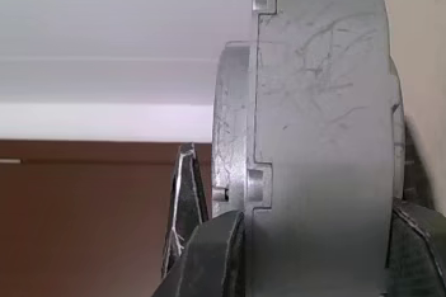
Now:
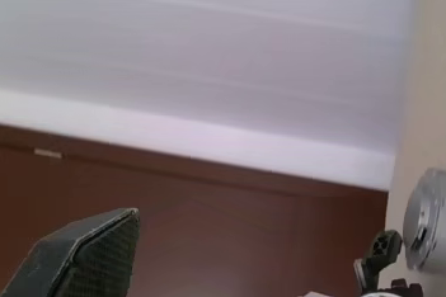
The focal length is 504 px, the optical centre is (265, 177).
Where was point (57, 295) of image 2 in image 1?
on the gripper
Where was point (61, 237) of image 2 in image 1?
on the gripper
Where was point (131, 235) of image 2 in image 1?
on the gripper
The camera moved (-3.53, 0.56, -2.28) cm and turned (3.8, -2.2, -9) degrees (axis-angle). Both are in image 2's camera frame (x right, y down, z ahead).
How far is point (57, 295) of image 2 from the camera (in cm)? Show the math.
In image 1: it moves with the camera, so can't triangulate
Estimated depth ≈ 6.6 cm
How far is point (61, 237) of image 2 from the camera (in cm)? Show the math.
In image 1: it moves with the camera, so can't triangulate
Estimated depth ≈ 7.7 cm
